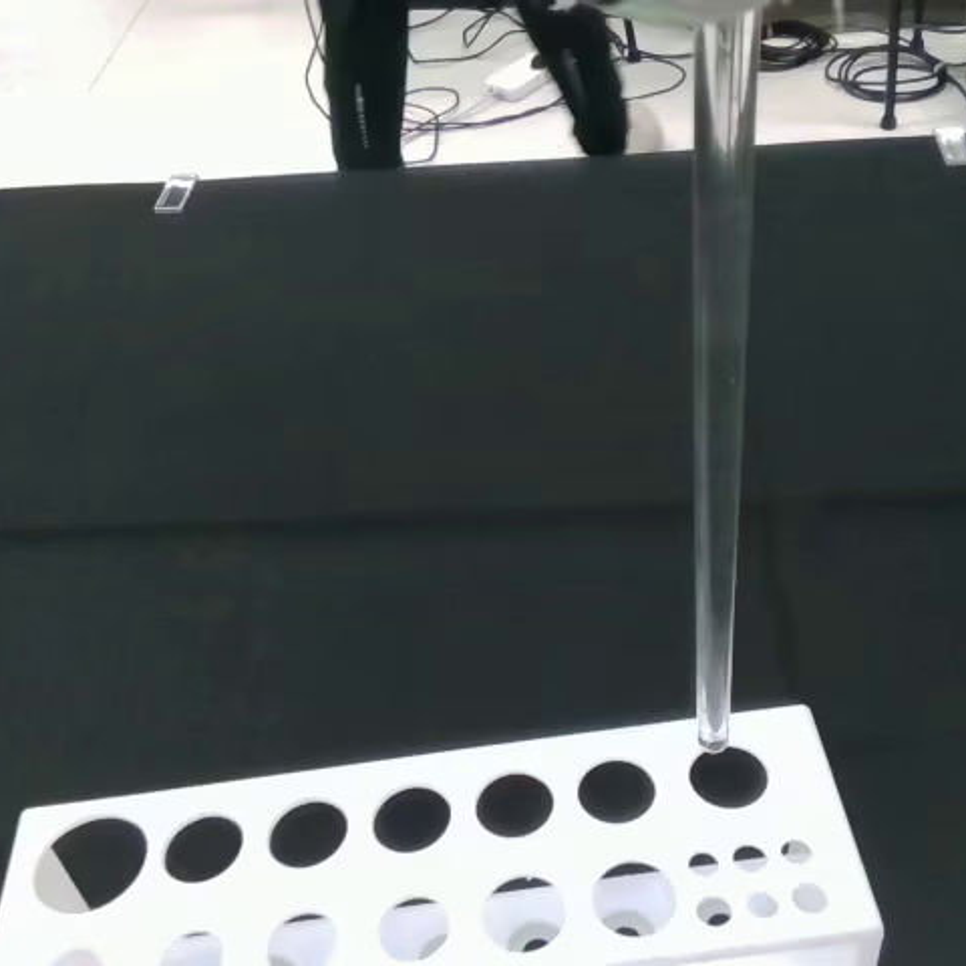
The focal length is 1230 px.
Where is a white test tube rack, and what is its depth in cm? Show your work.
Location: (419, 866)
Endpoints: (17, 835), (852, 835)
Span in the image = 852 - 17 = 835 px
Physical span ≈ 23.5 cm
Depth = focal length · physical span / span in the image = 1230 · 23.5 / 835 = 34.6 cm
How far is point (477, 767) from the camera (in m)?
0.36
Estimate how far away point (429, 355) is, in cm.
66.2
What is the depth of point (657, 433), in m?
0.60
